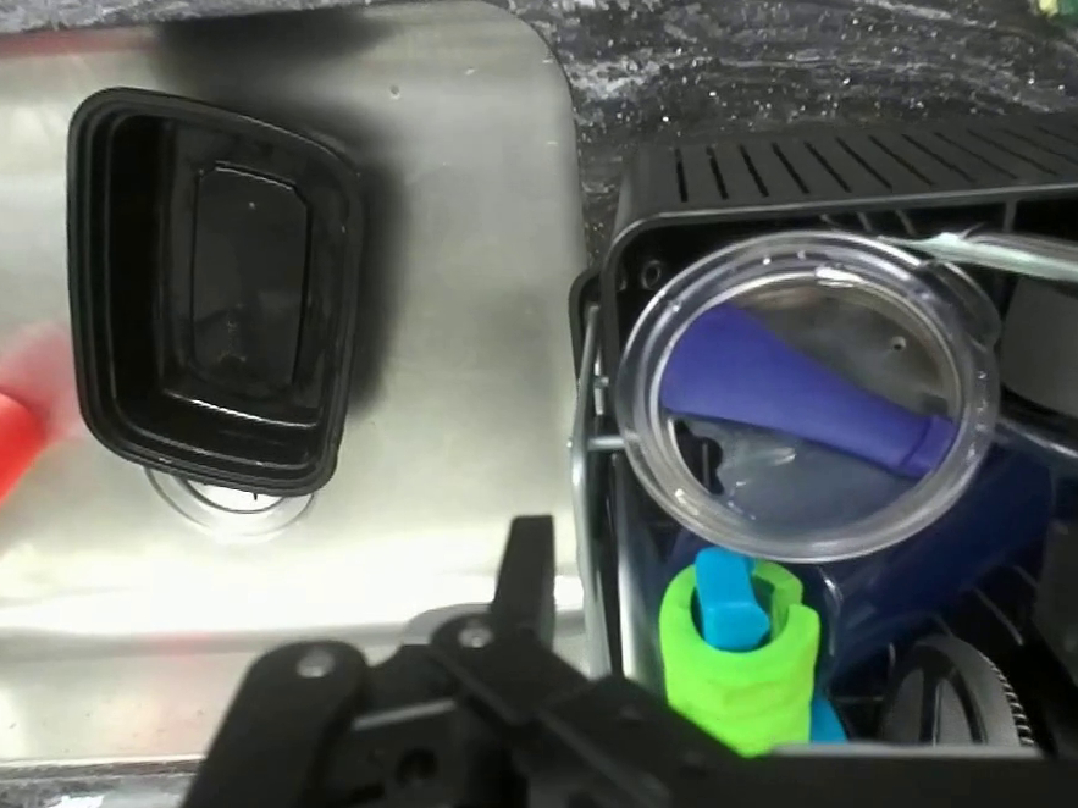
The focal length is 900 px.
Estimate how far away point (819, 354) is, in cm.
22.3
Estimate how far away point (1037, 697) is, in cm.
25.8
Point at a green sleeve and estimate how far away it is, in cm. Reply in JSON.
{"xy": [741, 682], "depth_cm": 19.5}
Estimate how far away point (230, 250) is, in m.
0.53
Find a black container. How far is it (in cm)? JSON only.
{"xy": [249, 292], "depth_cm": 54.4}
